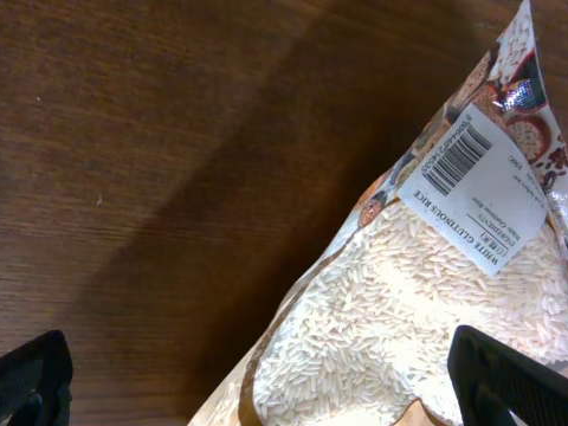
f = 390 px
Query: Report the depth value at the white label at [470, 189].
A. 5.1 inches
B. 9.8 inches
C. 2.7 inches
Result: A
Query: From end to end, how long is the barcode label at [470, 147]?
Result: 0.9 inches
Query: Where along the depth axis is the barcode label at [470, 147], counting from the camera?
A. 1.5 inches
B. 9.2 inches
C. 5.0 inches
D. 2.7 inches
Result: C
